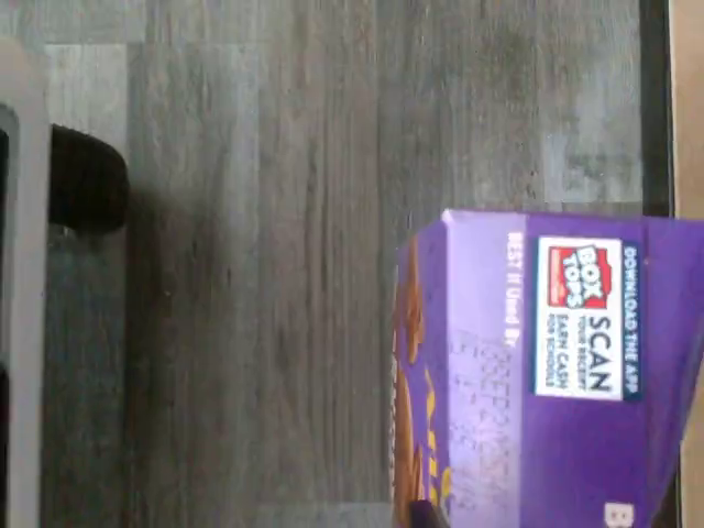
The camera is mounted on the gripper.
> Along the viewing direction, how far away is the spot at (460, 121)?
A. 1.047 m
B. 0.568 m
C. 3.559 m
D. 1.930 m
B.
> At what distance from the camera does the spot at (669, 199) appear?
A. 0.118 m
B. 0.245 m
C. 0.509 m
C.
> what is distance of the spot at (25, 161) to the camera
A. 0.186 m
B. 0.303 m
B.
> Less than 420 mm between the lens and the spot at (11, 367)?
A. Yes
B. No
A.
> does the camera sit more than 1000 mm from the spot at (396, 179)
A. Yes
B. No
B.
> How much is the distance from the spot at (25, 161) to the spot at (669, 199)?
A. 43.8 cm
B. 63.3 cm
A.
